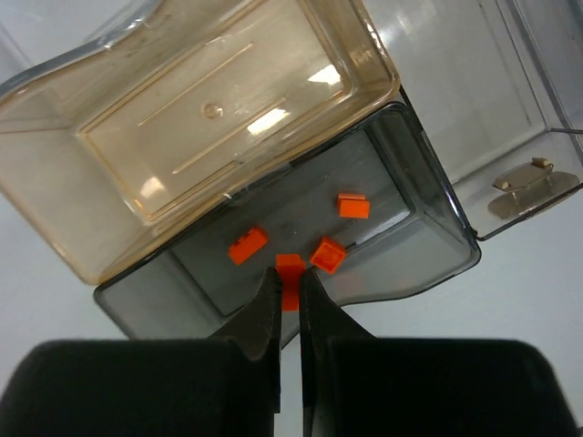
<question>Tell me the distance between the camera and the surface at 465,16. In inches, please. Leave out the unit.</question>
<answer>7.1</answer>
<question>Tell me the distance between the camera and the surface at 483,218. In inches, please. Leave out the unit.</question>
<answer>6.9</answer>
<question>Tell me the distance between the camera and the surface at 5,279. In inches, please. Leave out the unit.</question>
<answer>9.1</answer>
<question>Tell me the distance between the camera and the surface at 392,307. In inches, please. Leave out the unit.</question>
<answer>9.2</answer>
